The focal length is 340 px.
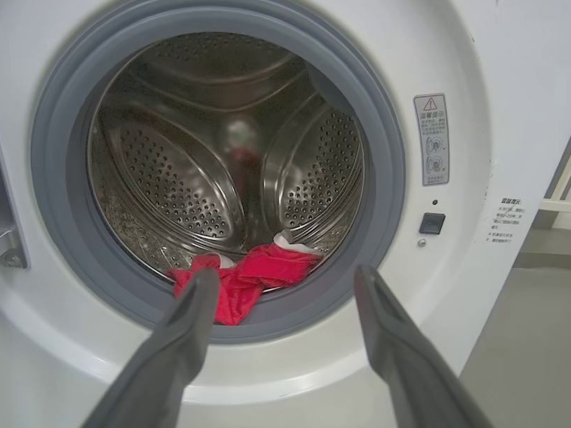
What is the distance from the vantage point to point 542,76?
0.287 metres

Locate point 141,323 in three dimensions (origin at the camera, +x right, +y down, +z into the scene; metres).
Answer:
(-0.159, 0.122, 0.368)

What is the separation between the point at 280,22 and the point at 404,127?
137 mm

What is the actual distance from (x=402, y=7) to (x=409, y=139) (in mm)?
104

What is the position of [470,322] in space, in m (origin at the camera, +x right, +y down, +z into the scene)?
(0.215, 0.126, 0.384)

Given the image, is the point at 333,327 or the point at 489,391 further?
the point at 489,391

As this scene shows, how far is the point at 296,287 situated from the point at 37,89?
12.90 inches

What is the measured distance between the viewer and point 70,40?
26.8 centimetres

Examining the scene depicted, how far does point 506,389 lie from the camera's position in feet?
2.484

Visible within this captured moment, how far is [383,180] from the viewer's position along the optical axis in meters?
0.328

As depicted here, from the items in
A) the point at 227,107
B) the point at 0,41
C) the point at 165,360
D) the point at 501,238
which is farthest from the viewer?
the point at 227,107

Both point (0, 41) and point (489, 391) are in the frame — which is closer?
point (0, 41)

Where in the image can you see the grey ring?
[284, 318]

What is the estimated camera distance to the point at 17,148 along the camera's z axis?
293 millimetres

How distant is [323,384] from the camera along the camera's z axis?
40.4 centimetres

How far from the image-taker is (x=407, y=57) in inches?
11.46

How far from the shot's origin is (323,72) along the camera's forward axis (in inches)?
11.42

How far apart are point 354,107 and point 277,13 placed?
9.5cm
